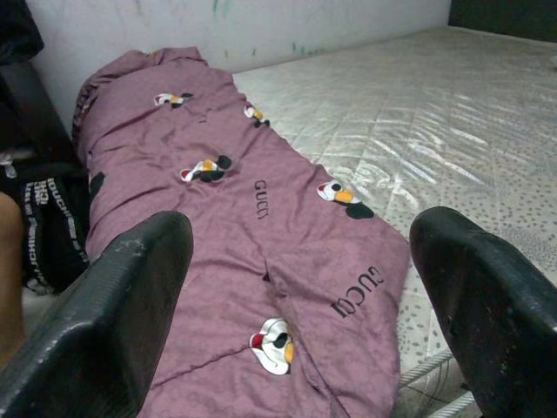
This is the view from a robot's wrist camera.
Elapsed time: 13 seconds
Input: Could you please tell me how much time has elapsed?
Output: The elapsed time is 13 seconds.
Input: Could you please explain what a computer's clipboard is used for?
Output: It temporarily stores copied or cut data so that it can be pasted elsewhere.
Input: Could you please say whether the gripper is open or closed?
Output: It is open.
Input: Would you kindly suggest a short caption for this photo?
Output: Patterned purple fabric beside a mattress
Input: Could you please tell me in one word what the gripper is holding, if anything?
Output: Nothing
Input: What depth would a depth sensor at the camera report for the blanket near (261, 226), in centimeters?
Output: 64.6 centimetres.
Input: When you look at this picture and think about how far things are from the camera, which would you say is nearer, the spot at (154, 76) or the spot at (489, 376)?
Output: The spot at (489, 376).
